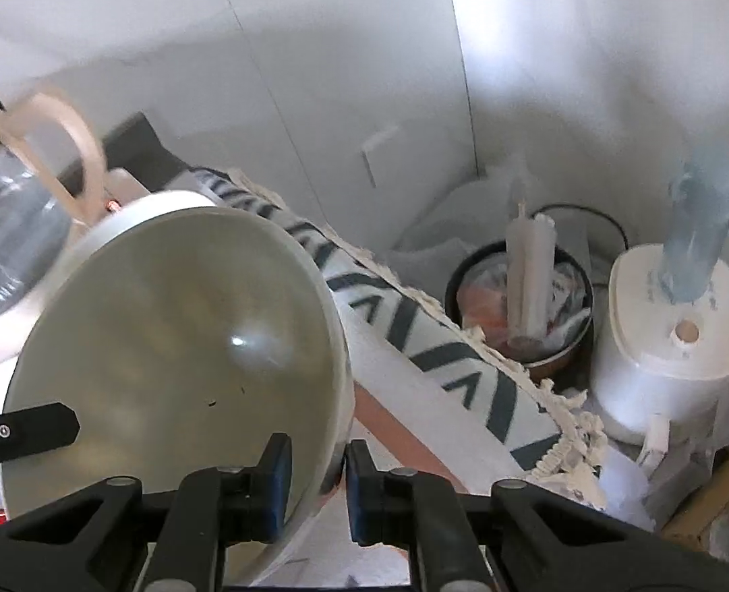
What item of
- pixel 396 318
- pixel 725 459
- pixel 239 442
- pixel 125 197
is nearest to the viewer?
pixel 239 442

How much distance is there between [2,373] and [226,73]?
1.441ft

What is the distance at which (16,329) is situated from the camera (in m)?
0.365

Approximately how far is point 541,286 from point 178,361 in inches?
23.89

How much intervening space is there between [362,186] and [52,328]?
0.716 meters

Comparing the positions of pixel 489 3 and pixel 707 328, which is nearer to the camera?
pixel 707 328

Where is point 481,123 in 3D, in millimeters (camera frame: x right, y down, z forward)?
(237, -344, 948)

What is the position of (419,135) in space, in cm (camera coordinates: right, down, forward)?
(10.2, -29.3, 88.3)

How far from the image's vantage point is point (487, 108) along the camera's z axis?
0.902m

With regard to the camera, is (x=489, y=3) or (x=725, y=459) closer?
(x=725, y=459)

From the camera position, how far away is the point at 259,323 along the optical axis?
0.188 metres

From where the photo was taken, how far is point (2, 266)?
0.328 metres

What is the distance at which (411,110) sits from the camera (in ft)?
2.737

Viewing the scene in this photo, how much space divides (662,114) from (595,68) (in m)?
0.122

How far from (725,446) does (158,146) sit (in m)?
0.891

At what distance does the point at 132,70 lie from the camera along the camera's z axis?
49.0 centimetres

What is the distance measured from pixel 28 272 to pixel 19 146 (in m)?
0.107

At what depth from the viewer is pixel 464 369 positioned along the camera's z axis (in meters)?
0.287

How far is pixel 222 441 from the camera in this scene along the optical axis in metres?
0.184

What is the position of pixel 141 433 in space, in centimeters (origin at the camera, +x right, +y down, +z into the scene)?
(-9.0, 5.5, 18.4)

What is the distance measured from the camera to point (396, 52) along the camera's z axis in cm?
74.6

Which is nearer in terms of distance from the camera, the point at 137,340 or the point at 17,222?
the point at 137,340

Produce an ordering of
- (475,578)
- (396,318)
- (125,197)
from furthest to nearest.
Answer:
(125,197) → (396,318) → (475,578)
